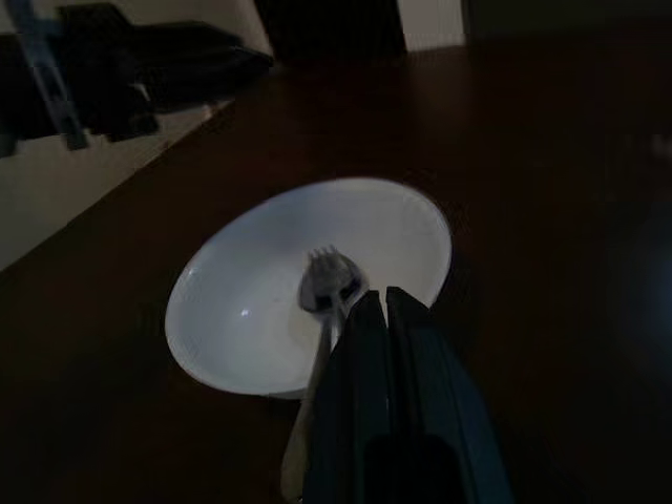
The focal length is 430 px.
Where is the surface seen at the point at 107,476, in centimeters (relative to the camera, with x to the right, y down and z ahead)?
(-12.0, 12.0, 22.1)

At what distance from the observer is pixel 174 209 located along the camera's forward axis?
465 millimetres

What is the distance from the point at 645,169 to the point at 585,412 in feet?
0.602

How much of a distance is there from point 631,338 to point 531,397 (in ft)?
0.176

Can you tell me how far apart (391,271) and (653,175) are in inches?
7.16

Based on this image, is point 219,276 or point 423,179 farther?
point 423,179

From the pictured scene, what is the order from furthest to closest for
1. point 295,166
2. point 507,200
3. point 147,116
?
point 295,166 > point 507,200 > point 147,116

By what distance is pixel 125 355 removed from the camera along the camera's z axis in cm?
29.6

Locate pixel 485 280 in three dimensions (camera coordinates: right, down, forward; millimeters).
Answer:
(84, 19, 239)

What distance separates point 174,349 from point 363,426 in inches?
6.40

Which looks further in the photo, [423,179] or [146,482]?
[423,179]

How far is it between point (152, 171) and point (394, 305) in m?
0.580

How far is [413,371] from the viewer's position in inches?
2.97

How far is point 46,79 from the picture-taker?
0.178 metres

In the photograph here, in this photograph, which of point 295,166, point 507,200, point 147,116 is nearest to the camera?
point 147,116

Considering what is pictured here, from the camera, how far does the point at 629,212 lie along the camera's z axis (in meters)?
0.249

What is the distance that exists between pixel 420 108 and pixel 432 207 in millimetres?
279

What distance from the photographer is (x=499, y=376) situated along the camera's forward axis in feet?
0.641

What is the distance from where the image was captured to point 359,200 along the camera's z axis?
259 millimetres

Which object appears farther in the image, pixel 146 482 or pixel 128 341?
pixel 128 341

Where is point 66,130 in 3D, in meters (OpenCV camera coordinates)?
(-0.118, -0.051, 0.185)

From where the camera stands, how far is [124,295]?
0.361 meters

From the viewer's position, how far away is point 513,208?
287 mm
